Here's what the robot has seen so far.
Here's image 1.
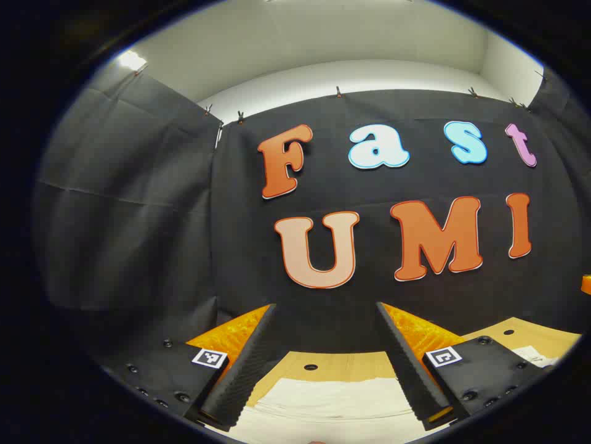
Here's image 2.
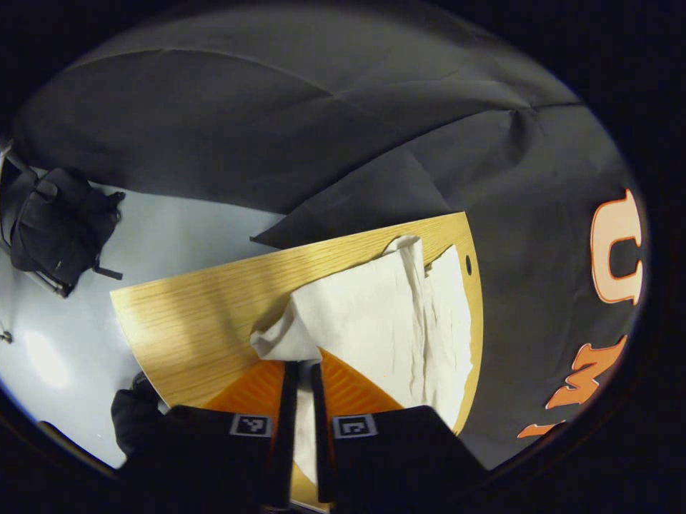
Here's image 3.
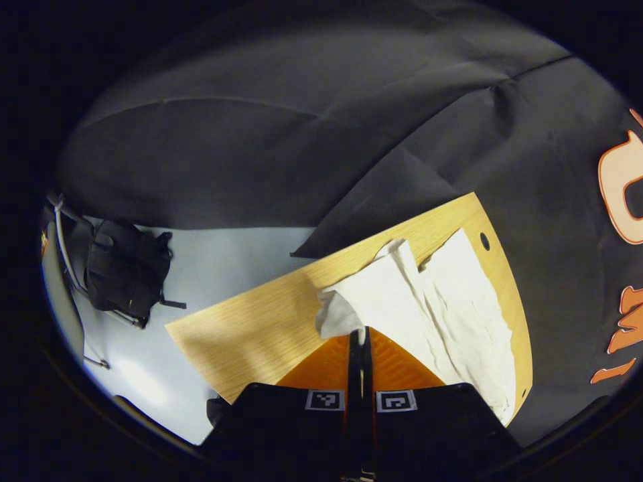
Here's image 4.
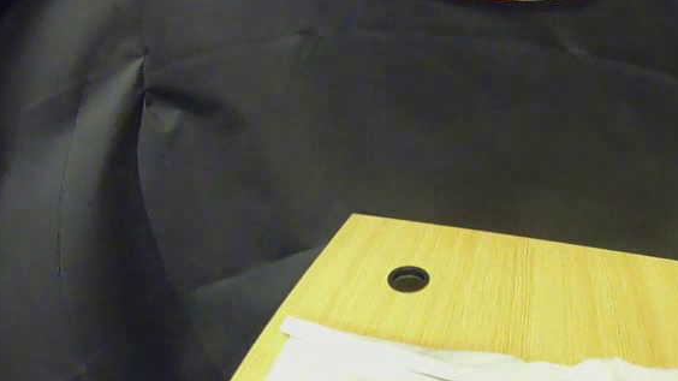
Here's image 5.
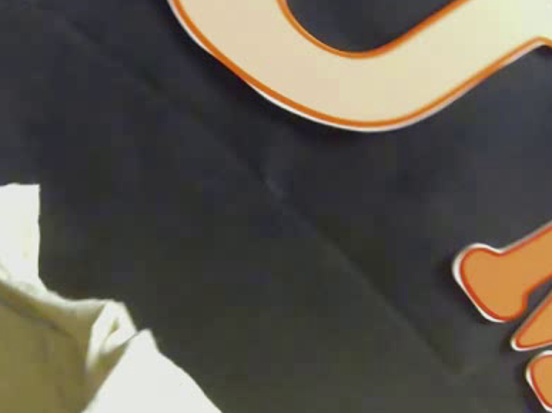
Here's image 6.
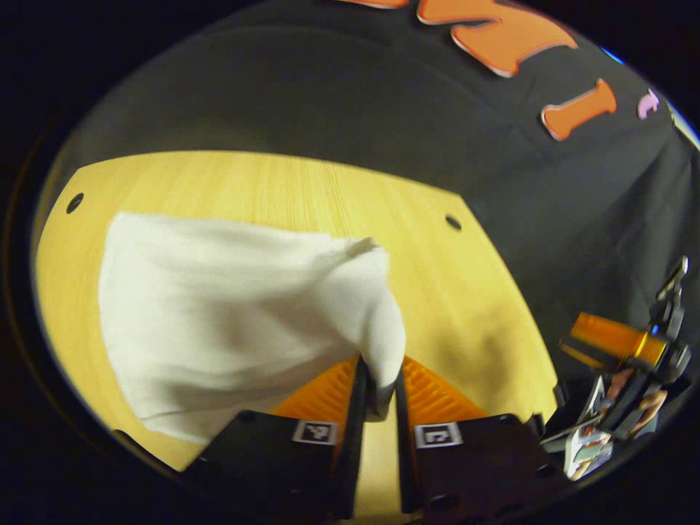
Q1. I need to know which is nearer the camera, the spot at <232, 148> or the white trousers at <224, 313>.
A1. the white trousers at <224, 313>

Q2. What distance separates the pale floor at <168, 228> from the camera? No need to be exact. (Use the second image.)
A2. about 65 cm

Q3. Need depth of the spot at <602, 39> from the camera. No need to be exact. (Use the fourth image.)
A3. about 33 cm

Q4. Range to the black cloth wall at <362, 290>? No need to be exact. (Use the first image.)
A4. about 64 cm

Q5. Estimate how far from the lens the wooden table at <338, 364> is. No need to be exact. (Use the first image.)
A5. about 63 cm

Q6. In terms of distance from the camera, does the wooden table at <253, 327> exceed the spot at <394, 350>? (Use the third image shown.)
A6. yes

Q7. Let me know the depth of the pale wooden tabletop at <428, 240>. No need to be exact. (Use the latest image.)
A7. about 41 cm

